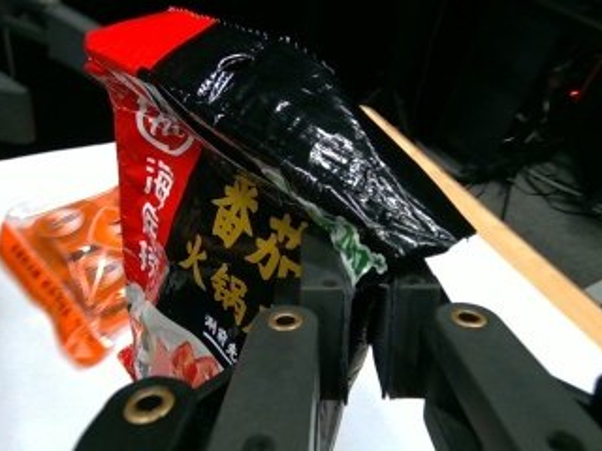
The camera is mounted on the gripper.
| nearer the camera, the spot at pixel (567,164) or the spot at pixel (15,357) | The spot at pixel (15,357). |
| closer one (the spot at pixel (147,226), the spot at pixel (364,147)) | The spot at pixel (364,147). |
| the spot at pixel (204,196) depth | 5.6in. |
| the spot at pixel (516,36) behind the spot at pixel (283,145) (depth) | 48.3in. |
